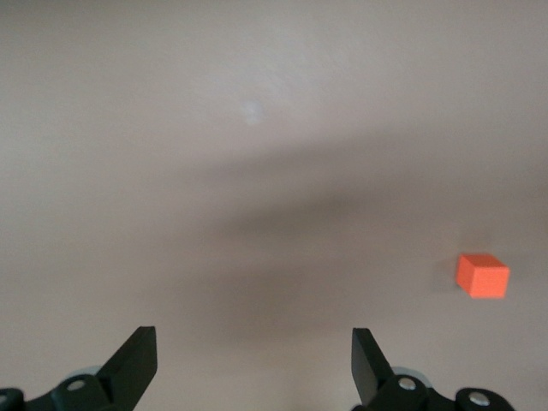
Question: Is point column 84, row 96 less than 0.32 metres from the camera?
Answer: no

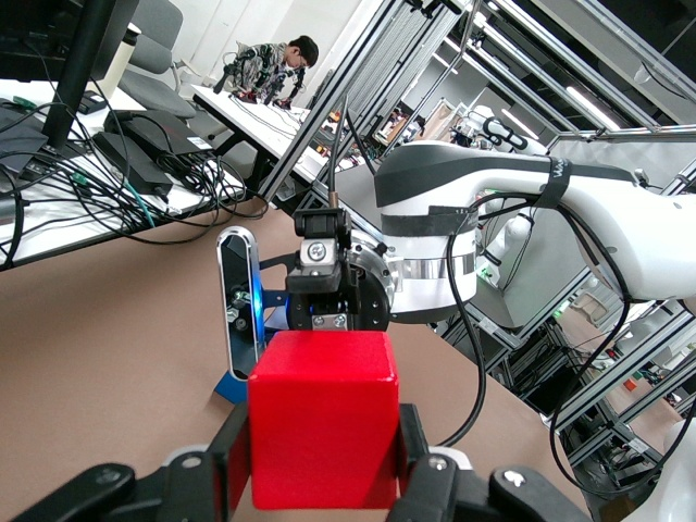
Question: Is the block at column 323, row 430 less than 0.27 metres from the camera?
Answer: yes

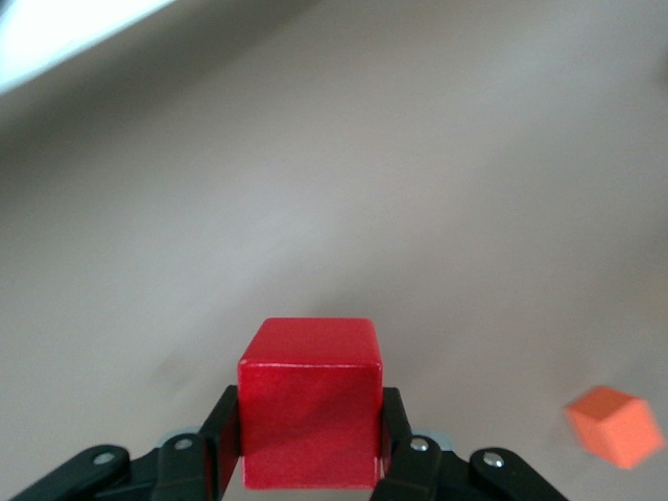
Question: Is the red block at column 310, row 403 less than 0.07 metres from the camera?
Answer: no

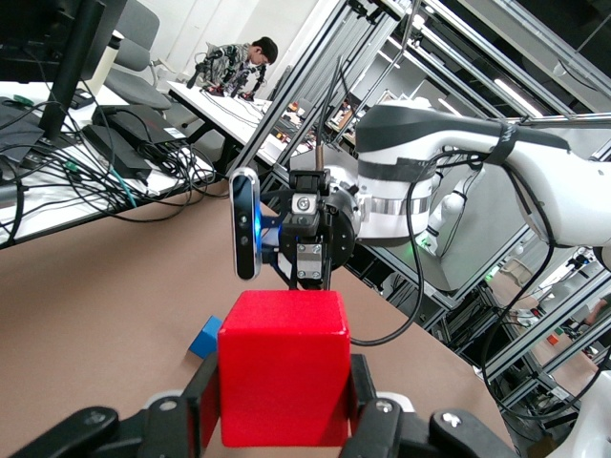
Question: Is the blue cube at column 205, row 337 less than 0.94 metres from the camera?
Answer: yes

